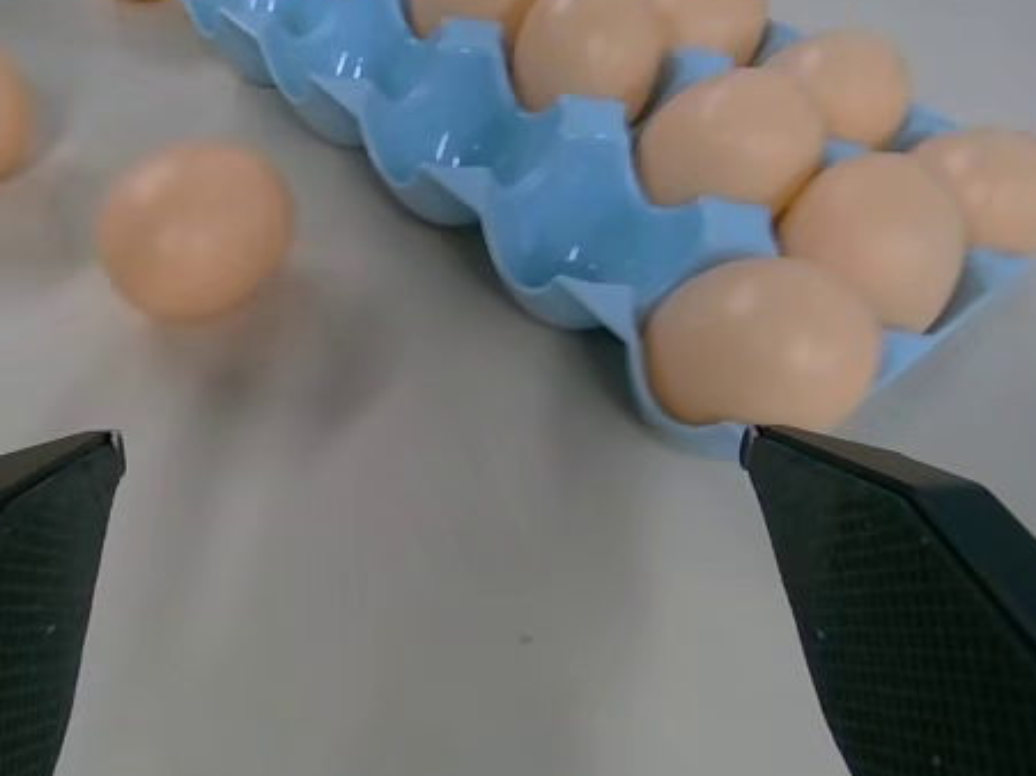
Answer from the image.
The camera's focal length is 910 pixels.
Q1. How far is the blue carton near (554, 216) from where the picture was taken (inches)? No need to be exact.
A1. 9 in

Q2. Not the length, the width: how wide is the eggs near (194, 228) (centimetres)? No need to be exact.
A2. 5 cm

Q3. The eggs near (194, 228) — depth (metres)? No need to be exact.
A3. 0.20 m

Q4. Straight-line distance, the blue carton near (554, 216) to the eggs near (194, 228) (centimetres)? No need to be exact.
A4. 9 cm

